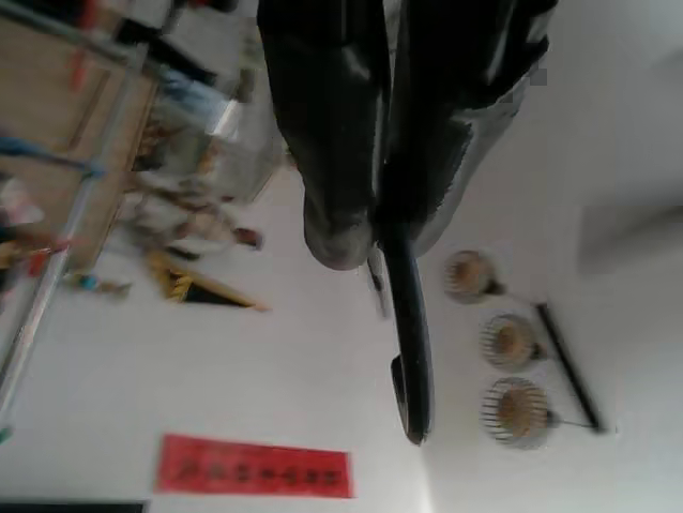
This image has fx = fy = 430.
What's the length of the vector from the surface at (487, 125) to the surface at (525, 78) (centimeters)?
approximately 0.9cm
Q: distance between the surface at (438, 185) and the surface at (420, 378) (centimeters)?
approximately 3.4cm
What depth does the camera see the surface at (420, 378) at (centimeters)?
approximately 7.6cm
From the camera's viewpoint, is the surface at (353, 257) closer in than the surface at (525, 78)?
no
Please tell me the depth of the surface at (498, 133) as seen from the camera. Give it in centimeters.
approximately 6.5cm
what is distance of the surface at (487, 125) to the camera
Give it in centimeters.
approximately 6.4cm
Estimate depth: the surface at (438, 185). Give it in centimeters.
approximately 7.0cm
